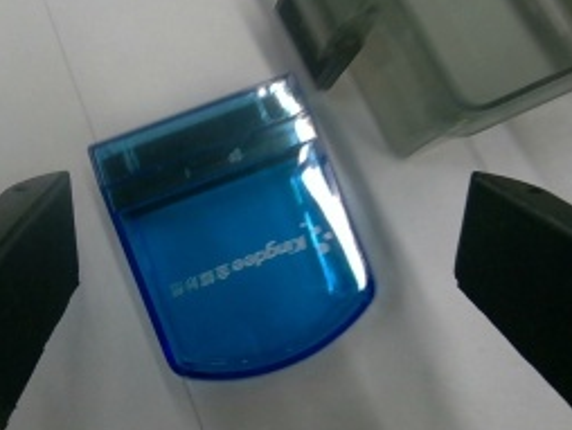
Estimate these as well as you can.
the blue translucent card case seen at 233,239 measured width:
4.9 centimeters.
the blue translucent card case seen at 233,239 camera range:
10.6 centimeters.
